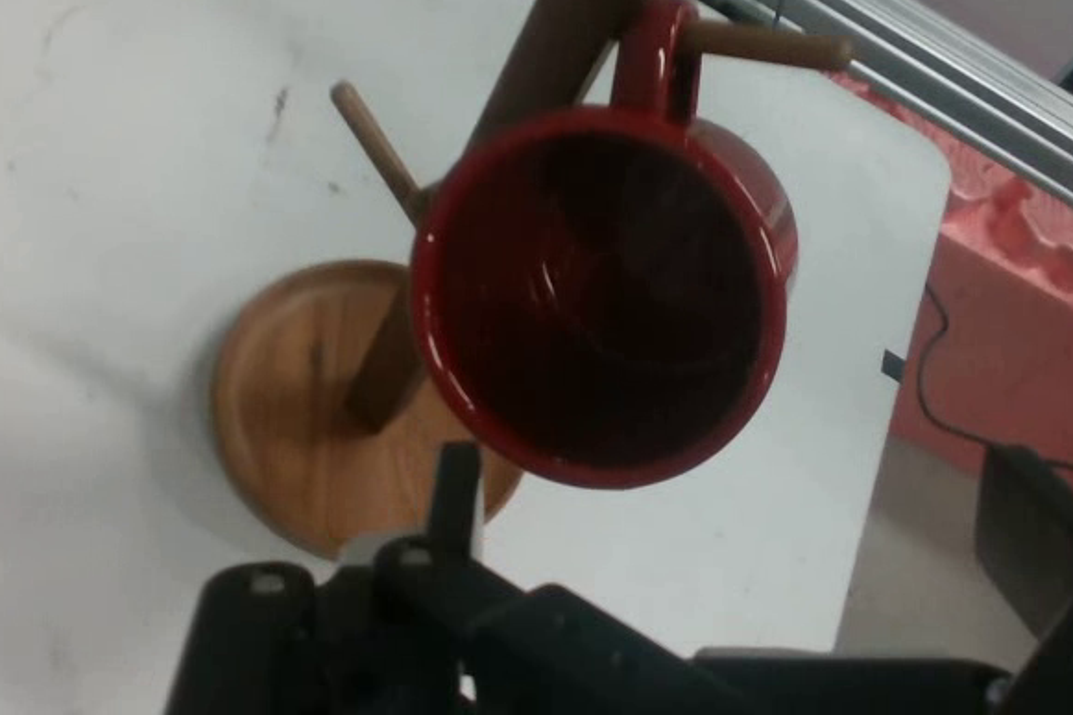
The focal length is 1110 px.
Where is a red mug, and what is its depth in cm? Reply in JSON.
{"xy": [606, 252], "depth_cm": 34.6}
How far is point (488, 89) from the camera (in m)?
0.66
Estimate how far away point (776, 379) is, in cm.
61.2
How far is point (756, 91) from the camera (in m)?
0.75
